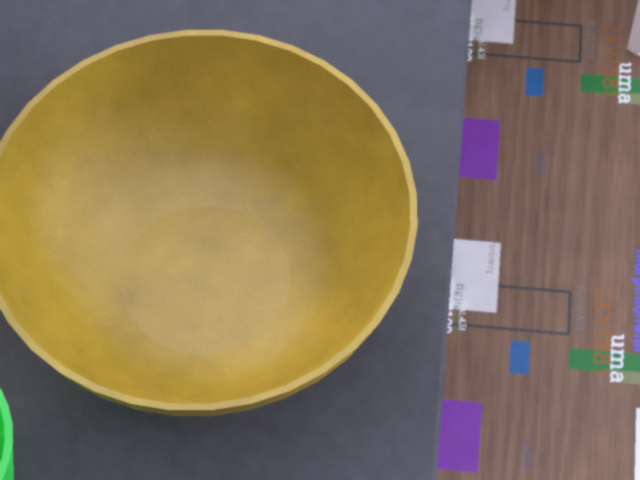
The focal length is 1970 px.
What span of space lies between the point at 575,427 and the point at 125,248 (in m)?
0.92

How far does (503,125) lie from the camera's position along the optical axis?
74.92 inches

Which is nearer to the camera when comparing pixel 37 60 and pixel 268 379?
pixel 268 379

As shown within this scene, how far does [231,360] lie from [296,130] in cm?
11.1

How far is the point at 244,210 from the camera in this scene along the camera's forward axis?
0.91m

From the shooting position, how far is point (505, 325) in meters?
1.80

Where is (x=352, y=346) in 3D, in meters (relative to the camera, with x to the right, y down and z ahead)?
(0.013, 0.044, 0.807)

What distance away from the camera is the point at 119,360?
86.5 cm

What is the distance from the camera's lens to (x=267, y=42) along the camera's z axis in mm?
881

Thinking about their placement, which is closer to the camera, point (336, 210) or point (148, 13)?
point (336, 210)

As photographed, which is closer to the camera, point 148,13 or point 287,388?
point 287,388

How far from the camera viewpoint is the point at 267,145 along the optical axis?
90.9 centimetres

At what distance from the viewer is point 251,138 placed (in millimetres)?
910

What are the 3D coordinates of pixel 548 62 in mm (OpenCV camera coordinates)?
(225, -175, 1939)

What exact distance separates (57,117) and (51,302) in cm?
8.3

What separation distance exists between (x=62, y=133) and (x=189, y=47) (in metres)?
0.07

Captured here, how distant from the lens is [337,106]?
882 mm
